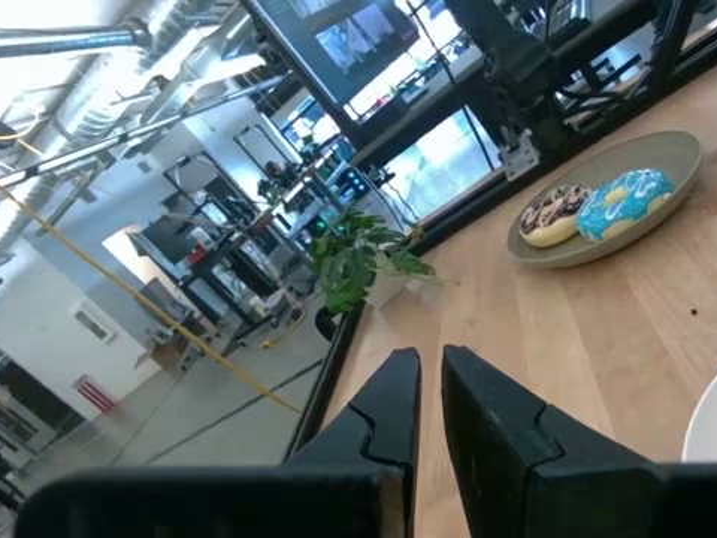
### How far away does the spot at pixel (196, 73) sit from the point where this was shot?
About 4.20m

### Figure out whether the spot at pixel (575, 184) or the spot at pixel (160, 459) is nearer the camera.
The spot at pixel (575, 184)

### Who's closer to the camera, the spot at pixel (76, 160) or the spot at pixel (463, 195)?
The spot at pixel (463, 195)

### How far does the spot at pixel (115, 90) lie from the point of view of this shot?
About 3.85m

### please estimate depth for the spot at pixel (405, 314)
About 0.59m

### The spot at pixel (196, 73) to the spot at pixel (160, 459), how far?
About 3.09m

